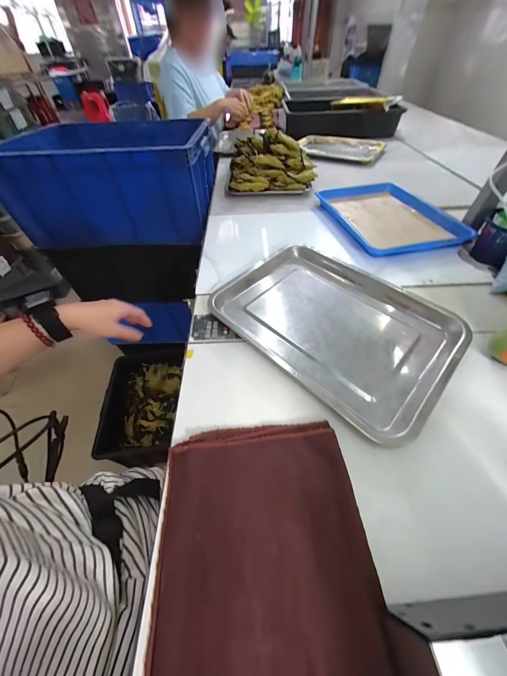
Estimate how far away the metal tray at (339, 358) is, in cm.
40.0
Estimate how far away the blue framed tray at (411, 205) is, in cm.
62.0
